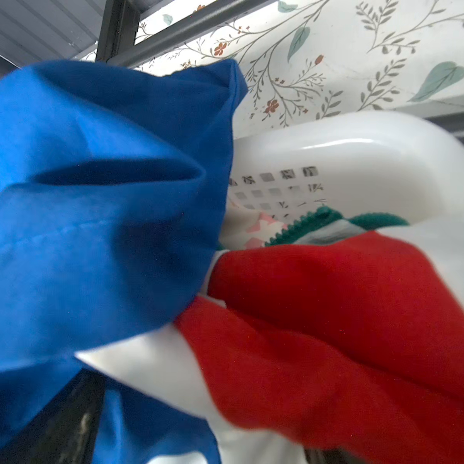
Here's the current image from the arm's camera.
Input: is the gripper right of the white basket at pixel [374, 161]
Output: Nope
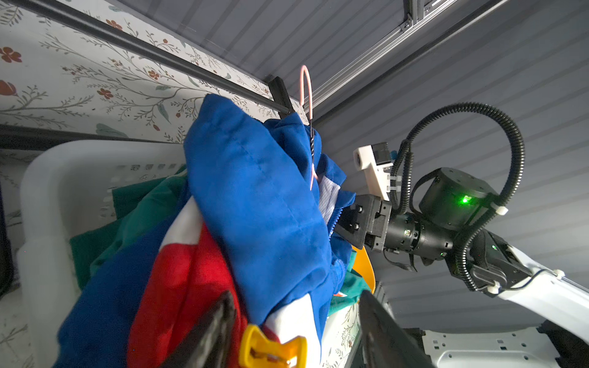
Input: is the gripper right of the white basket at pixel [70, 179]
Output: Yep
